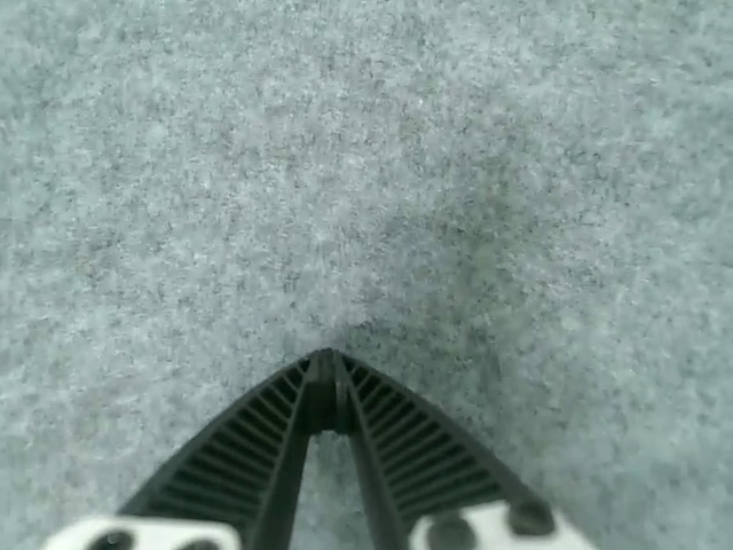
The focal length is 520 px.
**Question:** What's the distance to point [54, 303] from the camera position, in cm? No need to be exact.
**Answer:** The camera is 15 centimeters from point [54, 303].

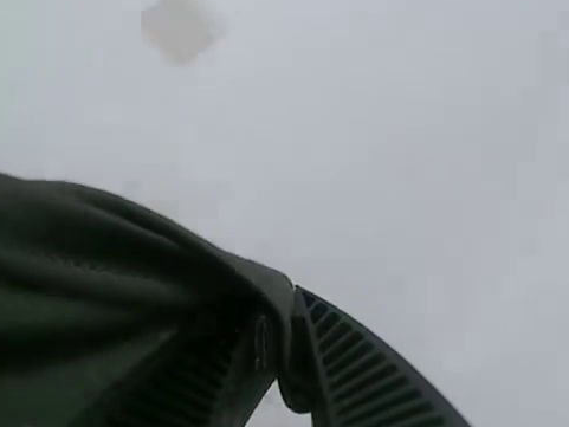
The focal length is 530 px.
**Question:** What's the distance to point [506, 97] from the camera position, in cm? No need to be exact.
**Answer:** The camera is 49 centimeters from point [506, 97].

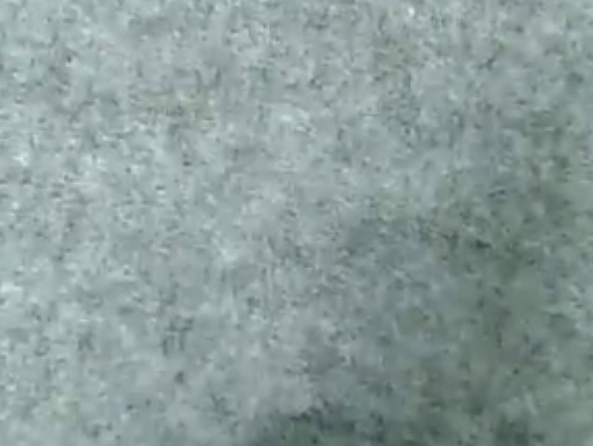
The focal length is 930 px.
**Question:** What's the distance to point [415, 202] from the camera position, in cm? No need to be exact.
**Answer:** The camera is 17 centimeters from point [415, 202].

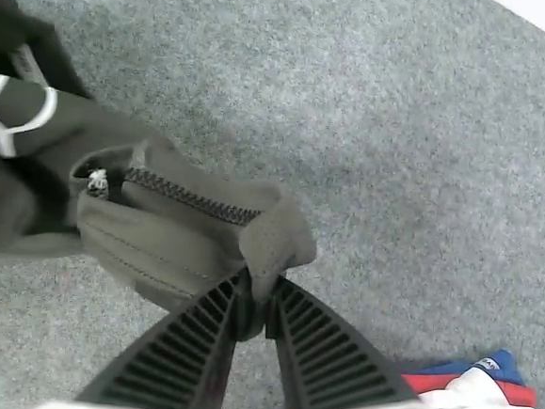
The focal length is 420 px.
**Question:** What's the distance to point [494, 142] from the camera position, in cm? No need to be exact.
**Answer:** The camera is 35 centimeters from point [494, 142].

